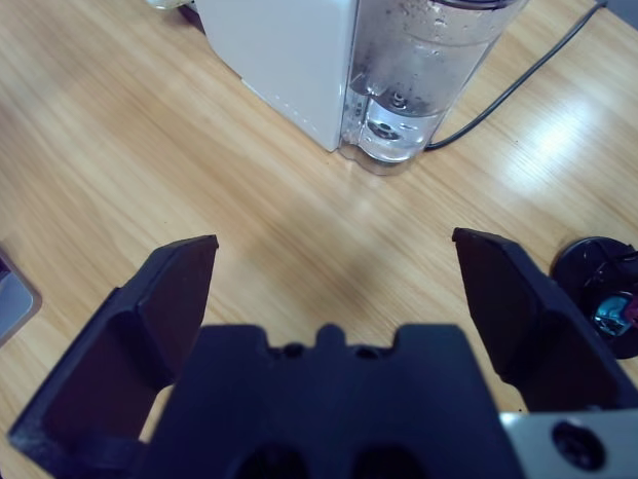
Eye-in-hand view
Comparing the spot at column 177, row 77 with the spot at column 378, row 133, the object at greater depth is the spot at column 177, row 77.
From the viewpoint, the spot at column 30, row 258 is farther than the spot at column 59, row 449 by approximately 21.7 cm.
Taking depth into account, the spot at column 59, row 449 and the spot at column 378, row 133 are 25.0 cm apart.
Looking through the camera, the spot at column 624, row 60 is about 35.4 cm away.
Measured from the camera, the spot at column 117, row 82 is 32.4 cm away.
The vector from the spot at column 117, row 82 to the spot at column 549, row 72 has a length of 47.1 cm.
